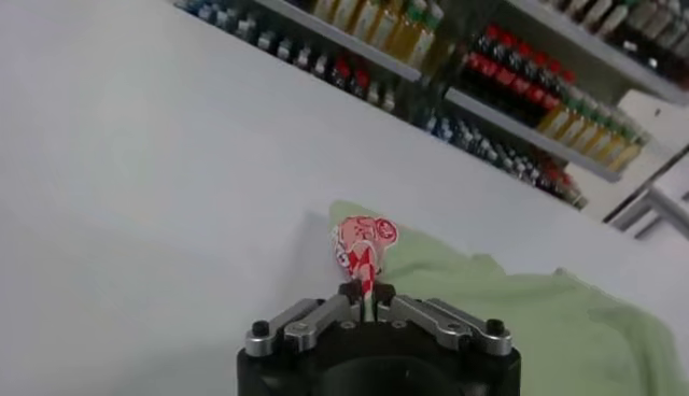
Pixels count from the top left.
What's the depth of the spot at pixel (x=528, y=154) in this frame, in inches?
64.5 inches.
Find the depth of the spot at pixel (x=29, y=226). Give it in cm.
16.9 centimetres.
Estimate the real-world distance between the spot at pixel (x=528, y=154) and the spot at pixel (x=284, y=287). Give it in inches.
67.1 inches.
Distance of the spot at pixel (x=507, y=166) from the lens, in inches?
57.9 inches.
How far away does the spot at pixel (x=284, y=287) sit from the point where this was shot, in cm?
21.2 centimetres.
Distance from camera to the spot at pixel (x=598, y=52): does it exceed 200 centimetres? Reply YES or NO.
NO.
